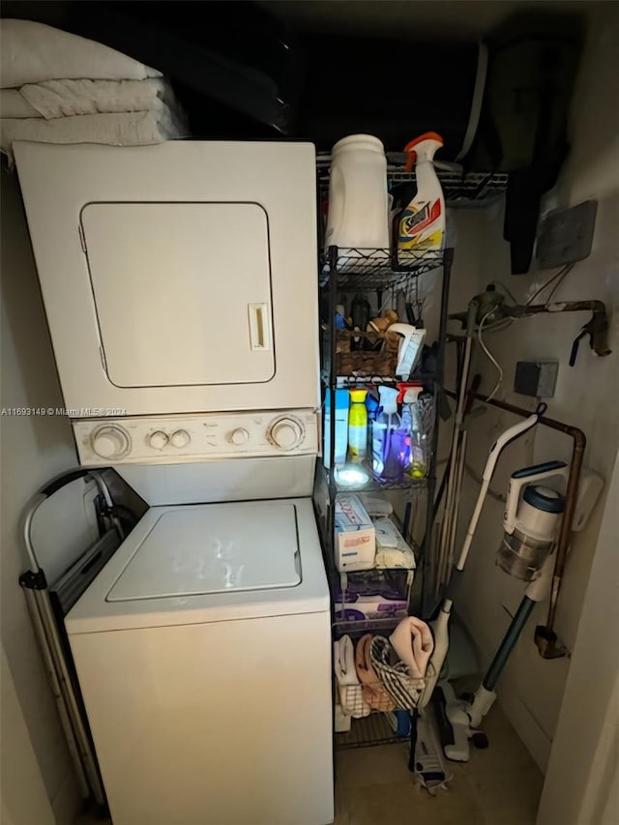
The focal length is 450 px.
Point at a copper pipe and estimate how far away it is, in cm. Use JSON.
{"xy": [566, 525], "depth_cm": 98.9}
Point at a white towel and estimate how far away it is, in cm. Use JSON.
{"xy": [95, 97], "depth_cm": 83.2}
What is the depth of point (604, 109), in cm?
95.5
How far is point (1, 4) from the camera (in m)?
0.86
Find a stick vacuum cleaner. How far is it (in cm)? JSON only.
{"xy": [464, 554], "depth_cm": 113.4}
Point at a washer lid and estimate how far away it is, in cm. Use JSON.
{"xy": [214, 553], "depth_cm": 108.2}
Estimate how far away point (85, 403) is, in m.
0.98
